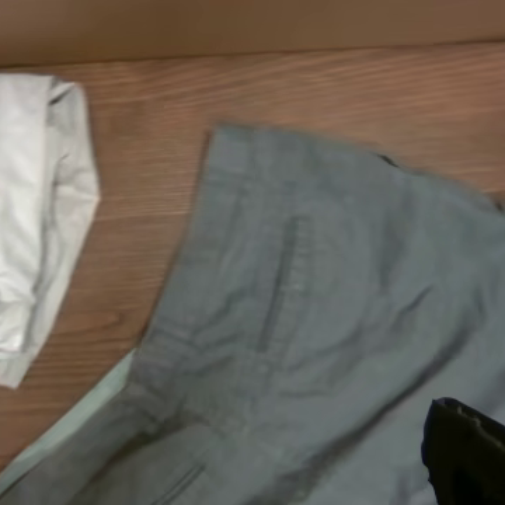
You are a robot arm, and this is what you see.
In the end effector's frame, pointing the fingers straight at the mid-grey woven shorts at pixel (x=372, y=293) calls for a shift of 6.0 inches to the right and 5.9 inches down.
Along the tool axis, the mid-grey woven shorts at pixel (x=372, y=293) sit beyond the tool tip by 11.6 inches.
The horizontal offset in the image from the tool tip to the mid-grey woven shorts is 6.0 inches to the right.
